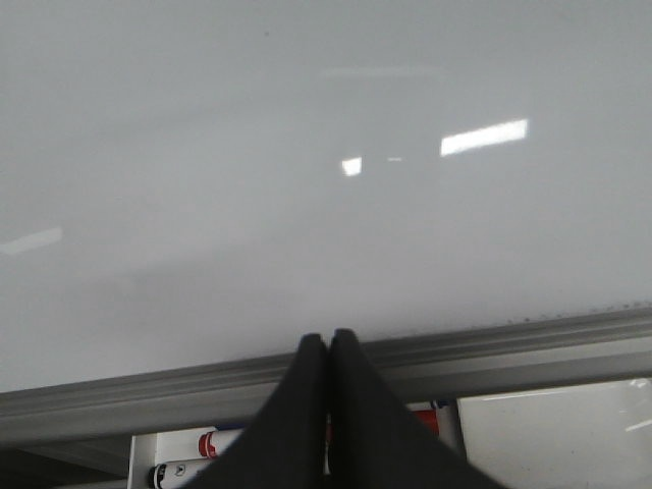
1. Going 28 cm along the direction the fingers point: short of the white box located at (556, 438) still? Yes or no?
No
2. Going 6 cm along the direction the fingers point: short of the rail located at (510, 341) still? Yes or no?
No
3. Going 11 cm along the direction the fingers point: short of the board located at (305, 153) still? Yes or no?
No
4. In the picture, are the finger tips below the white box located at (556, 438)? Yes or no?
No
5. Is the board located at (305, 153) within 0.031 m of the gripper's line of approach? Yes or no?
No
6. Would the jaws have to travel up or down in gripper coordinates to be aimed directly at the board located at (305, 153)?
Up
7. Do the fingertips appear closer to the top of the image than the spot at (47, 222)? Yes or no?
No
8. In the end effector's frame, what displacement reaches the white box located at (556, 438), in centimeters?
Right by 13.7 cm; down by 15.0 cm; forward by 13.8 cm
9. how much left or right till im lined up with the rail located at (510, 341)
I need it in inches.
Right by 2.1 in
